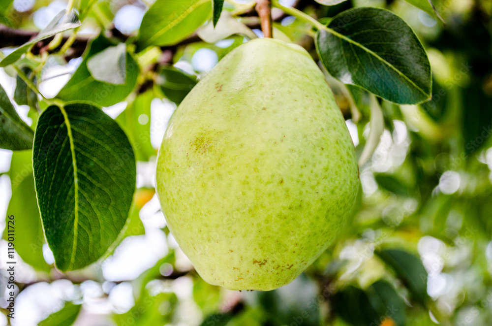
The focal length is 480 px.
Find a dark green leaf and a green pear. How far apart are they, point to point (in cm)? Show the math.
Dark green leaf: at (81, 182), depth ≈ 19.9 cm
Green pear: at (257, 168), depth ≈ 16.9 cm
Difference across the image ≈ 7.2 cm
Depth difference = 19.9 − 16.9 = 3.0 cm
Distance = √(difference across the image² + depth difference²) = √(7.2² + 3.0²) = 7.8 cm
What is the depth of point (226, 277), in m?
0.181
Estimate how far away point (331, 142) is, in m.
0.182
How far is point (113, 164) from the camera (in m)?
0.202
